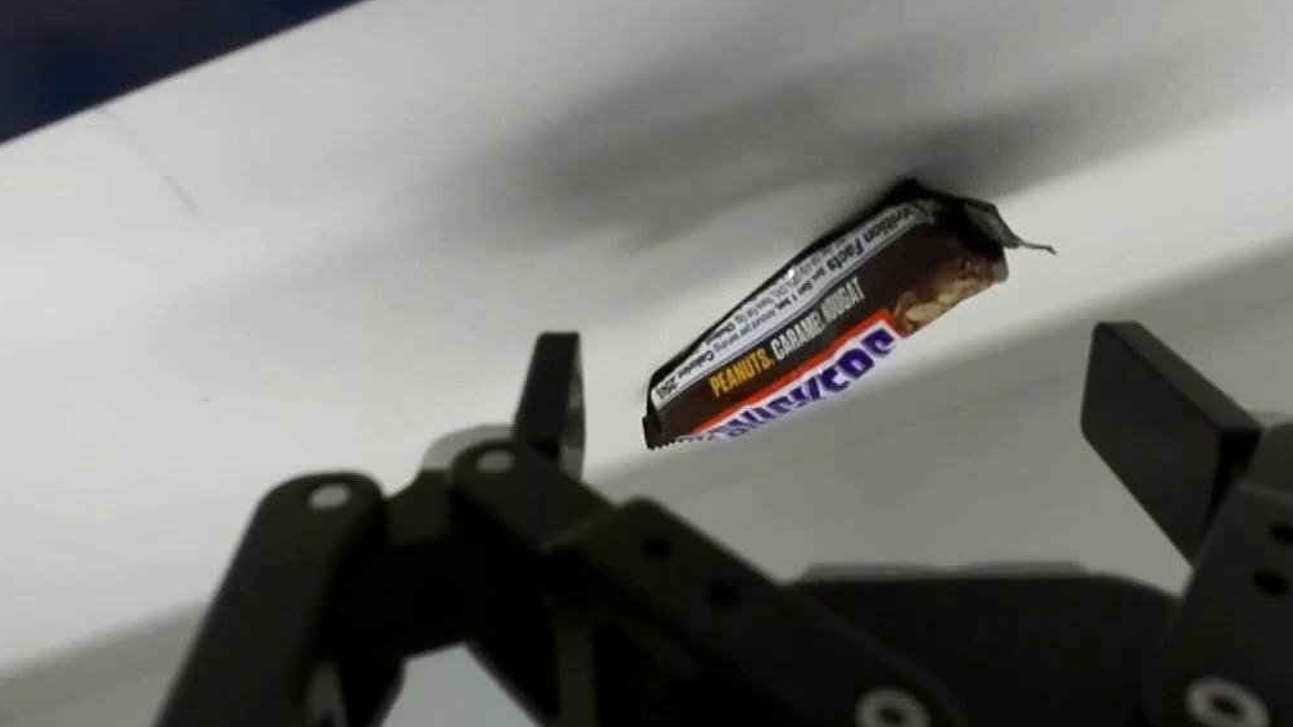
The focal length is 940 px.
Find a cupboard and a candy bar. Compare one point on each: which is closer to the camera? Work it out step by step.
Cupboard: at (215, 345), depth ≈ 19.7 cm
Candy bar: at (829, 332), depth ≈ 23.1 cm
Depths: 19.7 < 23.1
Closer: cupboard
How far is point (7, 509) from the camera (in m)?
0.242
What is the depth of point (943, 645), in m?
0.084
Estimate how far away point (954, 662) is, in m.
0.083
